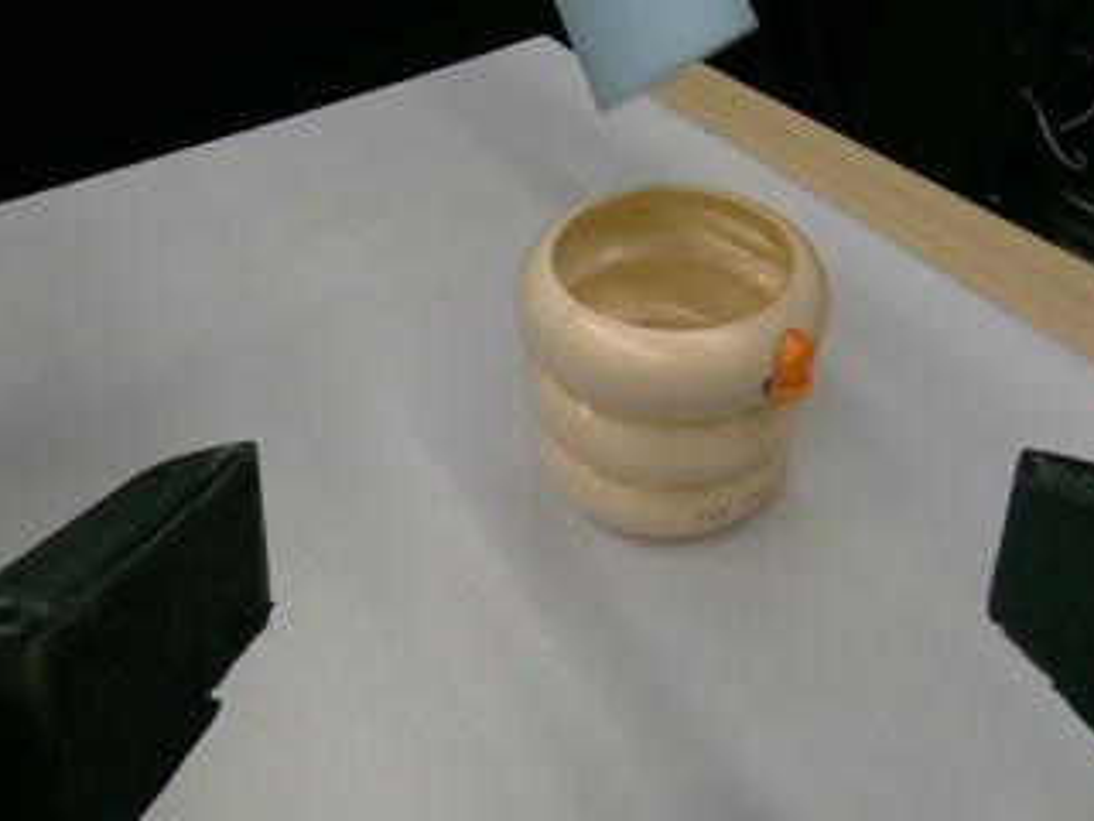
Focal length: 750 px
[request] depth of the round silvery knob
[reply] The camera can't see the round silvery knob from here.
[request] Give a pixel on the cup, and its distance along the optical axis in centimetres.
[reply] <678, 350>, 21.6 cm
